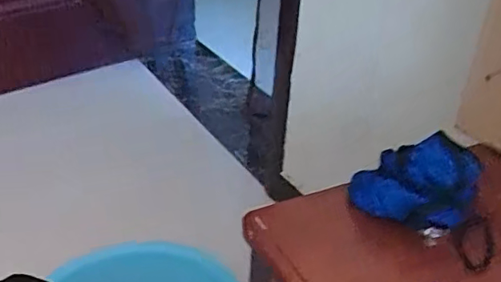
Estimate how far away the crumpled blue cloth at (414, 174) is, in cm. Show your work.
Endpoints: (349, 181), (478, 180)
Real span ≈ 12.1 cm
Span in the image = √((478 − 349)² + (181 − 180)²) = 129 px
Focal length ≈ 540 px
Depth = focal length × real span ÷ span in the image = 540 × 12.1 ÷ 129 = 50.7 cm
